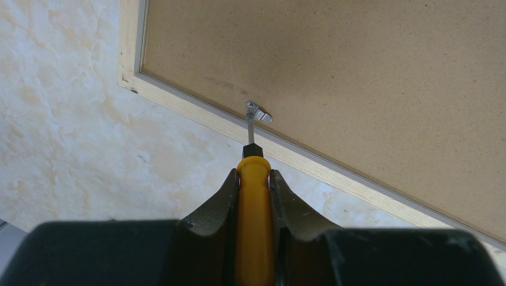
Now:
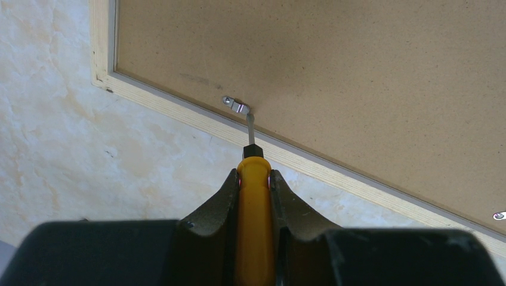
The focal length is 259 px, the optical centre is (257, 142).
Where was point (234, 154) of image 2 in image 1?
hidden
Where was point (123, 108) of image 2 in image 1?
[159, 114]
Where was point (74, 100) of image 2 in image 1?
[111, 106]
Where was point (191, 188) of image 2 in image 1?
hidden
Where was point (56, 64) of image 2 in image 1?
[97, 71]
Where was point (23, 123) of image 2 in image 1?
[61, 126]
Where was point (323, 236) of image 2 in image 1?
on the gripper
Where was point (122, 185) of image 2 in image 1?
[152, 188]
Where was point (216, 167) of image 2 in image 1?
hidden
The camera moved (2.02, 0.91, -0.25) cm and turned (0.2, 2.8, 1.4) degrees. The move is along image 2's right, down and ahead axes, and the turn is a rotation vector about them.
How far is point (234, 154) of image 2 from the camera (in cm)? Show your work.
In image 1: hidden, so can't triangulate
Depth ≈ 23.7 cm
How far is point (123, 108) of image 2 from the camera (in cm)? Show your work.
In image 1: (159, 114)
Lens distortion: small
With the camera's turn undone = (159, 114) rotated by (-0.2, -2.8, -1.4) degrees = (144, 117)
Parallax in x = 144 − 123 = 21 px
Pixels from centre = 144 − 257 = -113 px
Depth = (focal length × move right − pixels from centre × move ahead) ÷ parallax = (259 × 2.02 − (-113) × (-0.25)) ÷ 21 = (523.18 − 28.25) ÷ 21 = 494.93 ÷ 21 = 23.6 cm
